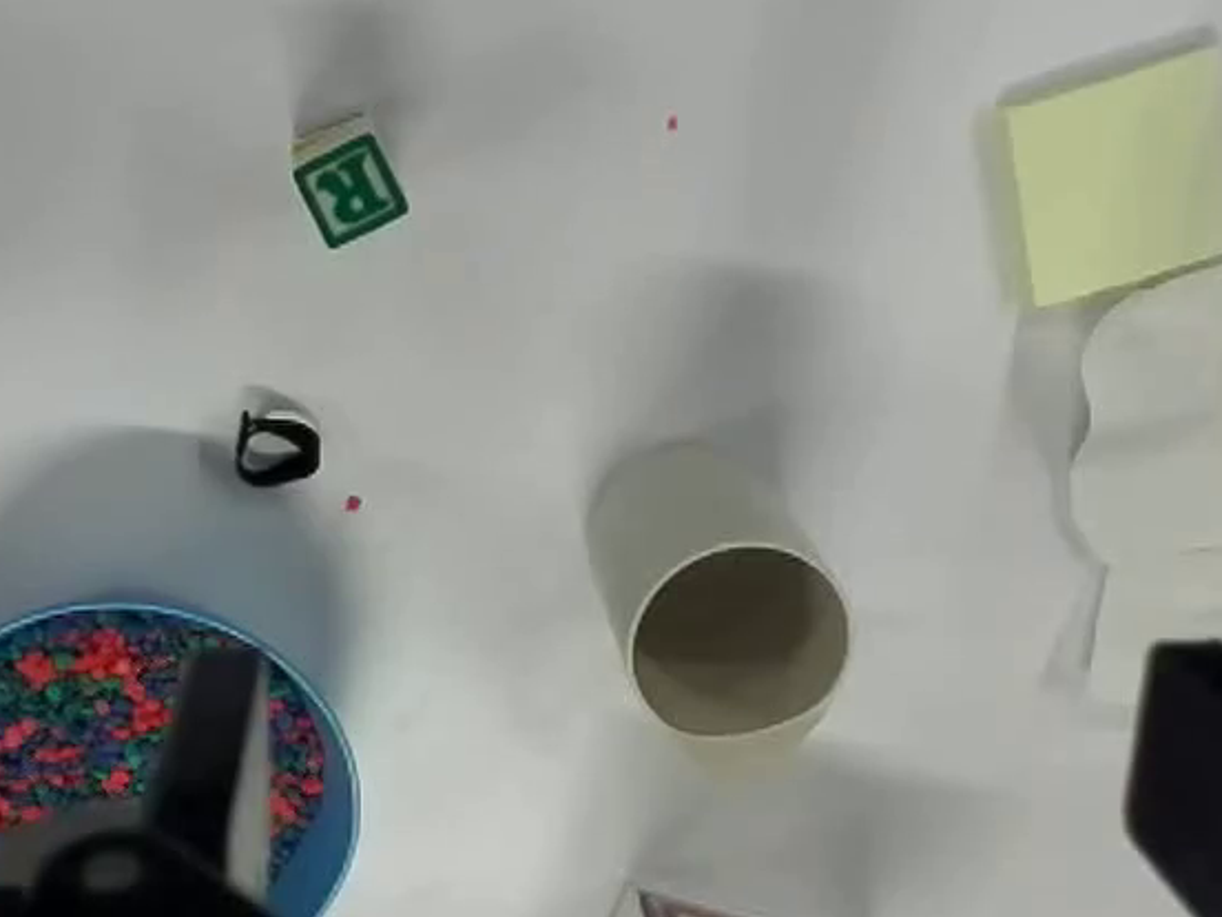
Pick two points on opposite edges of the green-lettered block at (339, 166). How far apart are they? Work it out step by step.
Real size ~ 3.7 cm
Edges: (323, 130), (368, 231)
Size in pixels = sqrt((368 - 323)**2 + (231 - 130)**2) = 111 px
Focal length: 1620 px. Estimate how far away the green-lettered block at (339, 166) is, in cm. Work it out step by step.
Distance from the camera = focal length * real size / size in pixels = 1620 * 3.7 / 111 = 54.0 cm
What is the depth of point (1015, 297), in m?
0.62
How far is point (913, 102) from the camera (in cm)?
58.9
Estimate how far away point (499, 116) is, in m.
0.59
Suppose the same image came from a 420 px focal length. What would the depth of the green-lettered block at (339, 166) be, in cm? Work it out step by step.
Distance from the camera = focal length * real size / size in pixels = 420 * 3.7 / 111 = 14.0 cm
